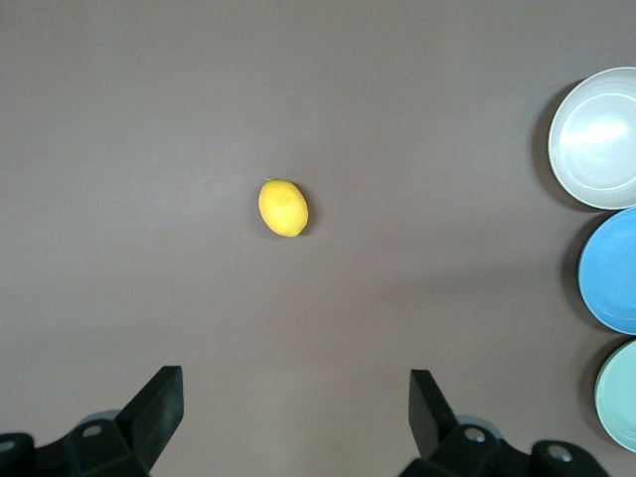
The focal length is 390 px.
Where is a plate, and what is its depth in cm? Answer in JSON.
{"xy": [592, 129], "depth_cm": 56.1}
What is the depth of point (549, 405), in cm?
60.4
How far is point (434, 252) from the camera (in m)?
0.585
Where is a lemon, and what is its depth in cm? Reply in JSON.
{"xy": [281, 201], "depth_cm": 53.4}
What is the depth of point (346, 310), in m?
0.595
